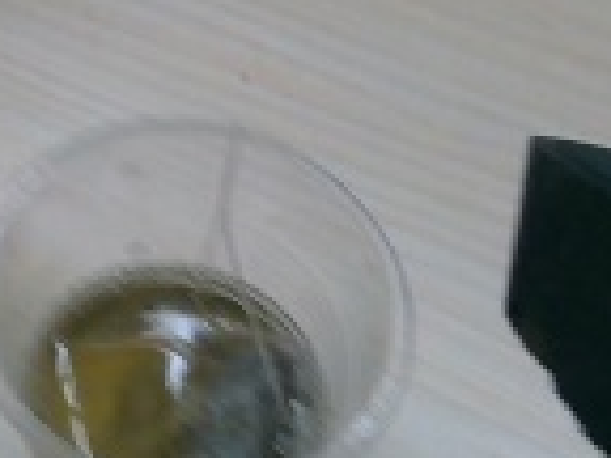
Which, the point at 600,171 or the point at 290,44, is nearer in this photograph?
the point at 600,171

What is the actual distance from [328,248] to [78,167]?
0.048 metres

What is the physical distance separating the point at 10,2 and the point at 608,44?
21.4cm

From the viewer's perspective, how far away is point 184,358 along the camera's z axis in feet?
0.582

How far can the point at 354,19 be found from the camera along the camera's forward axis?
0.339 metres

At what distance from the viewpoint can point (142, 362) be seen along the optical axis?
0.175 meters

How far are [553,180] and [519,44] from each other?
10.18 inches

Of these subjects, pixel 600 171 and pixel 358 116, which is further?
pixel 358 116

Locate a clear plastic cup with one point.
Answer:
(184, 354)

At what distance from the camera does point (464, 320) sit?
10.52 inches

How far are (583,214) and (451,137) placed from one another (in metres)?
0.219

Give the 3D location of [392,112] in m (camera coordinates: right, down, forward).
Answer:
(0.027, -0.039, 0.312)

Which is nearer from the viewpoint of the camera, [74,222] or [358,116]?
[74,222]

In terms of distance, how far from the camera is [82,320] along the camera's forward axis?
17.5 cm

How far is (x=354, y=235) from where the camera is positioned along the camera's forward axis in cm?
16.9

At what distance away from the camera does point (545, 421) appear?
0.253 meters

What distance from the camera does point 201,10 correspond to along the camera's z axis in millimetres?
329

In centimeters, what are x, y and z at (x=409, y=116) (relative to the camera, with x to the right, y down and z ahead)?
(3.2, -3.7, 31.2)
